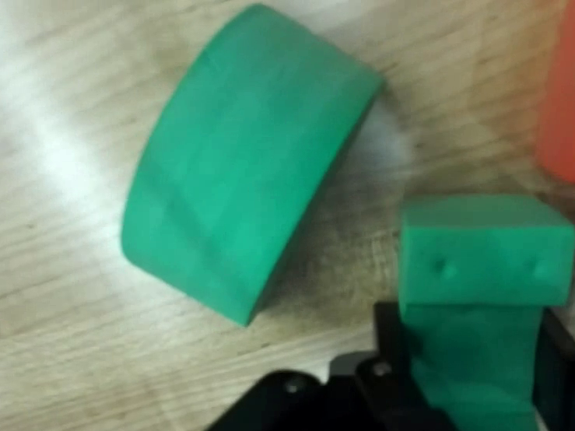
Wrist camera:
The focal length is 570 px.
| estimated depth of the notched green block at (487, 242) | 13 centimetres |
| real length of the green half-round block at (265, 110) | 7 centimetres |
| width of the green half-round block at (265, 110) in scene | 4 centimetres |
